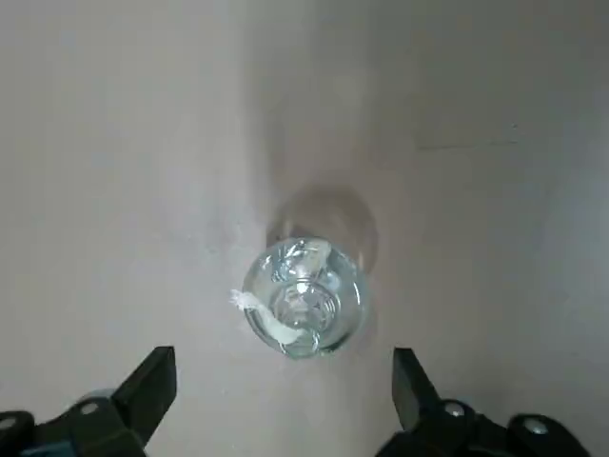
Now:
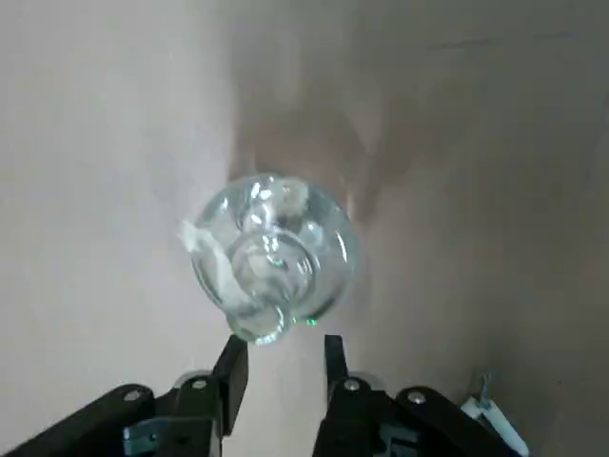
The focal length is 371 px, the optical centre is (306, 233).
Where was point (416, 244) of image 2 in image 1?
[411, 292]
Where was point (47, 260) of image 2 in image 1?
[112, 299]
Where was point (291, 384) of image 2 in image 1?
[307, 413]
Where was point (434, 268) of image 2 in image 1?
[426, 313]
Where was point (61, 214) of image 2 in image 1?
[130, 262]
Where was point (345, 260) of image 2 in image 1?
[359, 303]
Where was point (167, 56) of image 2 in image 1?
[228, 149]
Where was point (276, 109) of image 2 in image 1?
[305, 188]
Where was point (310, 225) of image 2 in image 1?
[333, 276]
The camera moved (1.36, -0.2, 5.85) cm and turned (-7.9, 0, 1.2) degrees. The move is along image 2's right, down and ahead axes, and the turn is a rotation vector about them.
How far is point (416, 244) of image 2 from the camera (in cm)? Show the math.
Match in image 1: (411, 292)
Lens distortion: small
With the camera's turn undone = (411, 292) rotated by (7.9, 0, -1.2) degrees = (410, 238)
Disparity in x = 410 - 416 = -6 px, too small to triangulate
Depth ≈ 21.3 cm
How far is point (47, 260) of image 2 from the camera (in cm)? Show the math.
Match in image 1: (112, 299)
Lens distortion: small
With the camera's turn undone = (112, 299) rotated by (7.9, 0, -1.2) degrees = (116, 251)
Disparity in x = 116 - 47 = 69 px
Pixels from centre = 116 - 306 = -190 px
Depth = (focal length · move right - pixels from centre · move ahead) / disparity = (371 · 1.36 - (-190) · 5.85) / 69 = (504.56 - (-1111.5)) / 69 = 1616.06 / 69 = 23.4 cm
